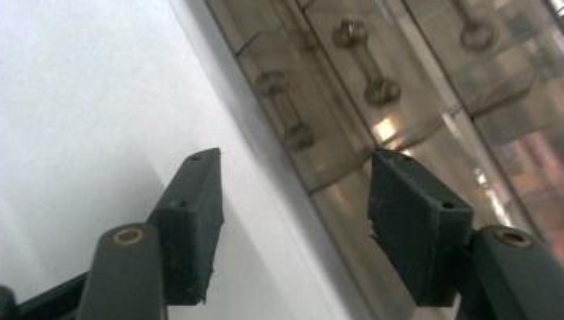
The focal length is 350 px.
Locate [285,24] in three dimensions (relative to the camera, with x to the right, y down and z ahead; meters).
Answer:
(0.001, -0.060, 0.154)

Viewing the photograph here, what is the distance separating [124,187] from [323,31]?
98 mm

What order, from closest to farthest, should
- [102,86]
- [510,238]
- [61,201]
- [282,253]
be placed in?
[510,238], [61,201], [102,86], [282,253]

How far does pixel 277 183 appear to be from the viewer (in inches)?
5.90

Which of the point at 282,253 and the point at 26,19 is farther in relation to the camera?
the point at 282,253

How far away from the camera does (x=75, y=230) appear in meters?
0.092

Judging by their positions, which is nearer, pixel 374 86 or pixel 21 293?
pixel 21 293

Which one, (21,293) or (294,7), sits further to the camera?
(294,7)

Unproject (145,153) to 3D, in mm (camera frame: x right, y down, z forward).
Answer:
(-46, -2, 114)

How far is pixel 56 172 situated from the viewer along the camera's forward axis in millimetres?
94

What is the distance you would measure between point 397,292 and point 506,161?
0.068 metres

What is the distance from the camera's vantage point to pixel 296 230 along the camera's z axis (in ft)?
0.480

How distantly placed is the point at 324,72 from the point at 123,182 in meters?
0.091

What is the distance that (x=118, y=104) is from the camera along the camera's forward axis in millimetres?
114

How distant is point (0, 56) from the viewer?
9.5 centimetres

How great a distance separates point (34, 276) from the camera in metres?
0.082

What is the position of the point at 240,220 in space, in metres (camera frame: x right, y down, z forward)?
(-0.016, 0.023, 0.130)

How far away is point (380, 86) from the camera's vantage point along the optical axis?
0.431 ft

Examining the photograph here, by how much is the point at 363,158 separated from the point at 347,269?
53mm

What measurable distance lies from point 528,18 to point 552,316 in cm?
9.2

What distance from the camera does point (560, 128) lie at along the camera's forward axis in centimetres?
10.8

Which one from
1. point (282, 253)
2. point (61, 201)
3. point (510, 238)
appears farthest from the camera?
point (282, 253)
